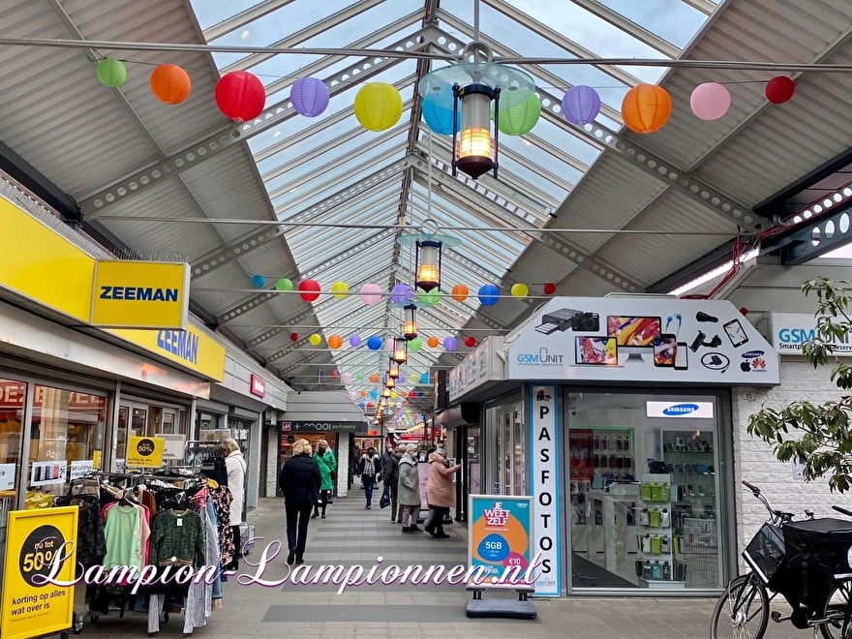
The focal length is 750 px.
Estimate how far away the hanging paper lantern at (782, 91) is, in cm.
644.5
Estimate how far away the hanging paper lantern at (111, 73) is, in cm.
630.5
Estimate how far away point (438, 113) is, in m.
4.711
